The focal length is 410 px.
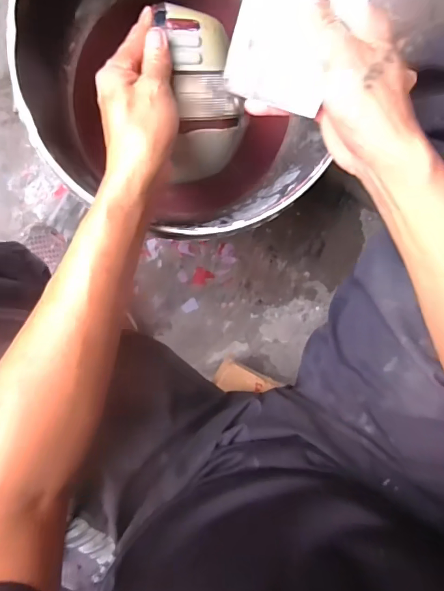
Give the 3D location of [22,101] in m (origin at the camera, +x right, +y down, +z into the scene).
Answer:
(-0.164, -0.159, 0.314)

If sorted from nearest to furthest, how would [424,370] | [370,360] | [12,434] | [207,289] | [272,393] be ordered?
[12,434] < [424,370] < [370,360] < [272,393] < [207,289]

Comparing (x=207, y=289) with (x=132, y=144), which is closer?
(x=132, y=144)

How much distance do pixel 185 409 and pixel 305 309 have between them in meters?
0.394

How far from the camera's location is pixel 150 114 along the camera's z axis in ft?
0.964

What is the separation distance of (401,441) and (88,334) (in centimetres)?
31.4

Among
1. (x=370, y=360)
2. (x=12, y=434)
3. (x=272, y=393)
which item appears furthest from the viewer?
(x=272, y=393)

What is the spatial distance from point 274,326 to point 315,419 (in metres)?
0.346

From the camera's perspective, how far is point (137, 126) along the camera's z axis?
29.3cm

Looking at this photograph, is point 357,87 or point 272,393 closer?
point 357,87

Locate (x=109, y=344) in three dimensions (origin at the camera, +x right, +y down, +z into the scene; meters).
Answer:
(-0.087, 0.038, 0.316)

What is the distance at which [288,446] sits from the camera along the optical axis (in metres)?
0.405

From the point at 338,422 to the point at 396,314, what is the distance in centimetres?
12.5

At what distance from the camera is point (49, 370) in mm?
277

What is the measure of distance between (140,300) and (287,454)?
1.361ft

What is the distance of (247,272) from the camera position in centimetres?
75.2

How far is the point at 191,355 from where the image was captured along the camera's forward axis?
2.508 feet

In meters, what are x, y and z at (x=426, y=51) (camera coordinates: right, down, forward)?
(0.224, -0.269, 0.445)

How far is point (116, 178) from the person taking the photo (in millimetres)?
294

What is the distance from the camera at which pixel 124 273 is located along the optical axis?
1.027 ft

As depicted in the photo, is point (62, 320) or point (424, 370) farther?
point (424, 370)

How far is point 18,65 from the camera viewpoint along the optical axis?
1.000 ft

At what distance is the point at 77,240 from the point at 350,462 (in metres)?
0.316
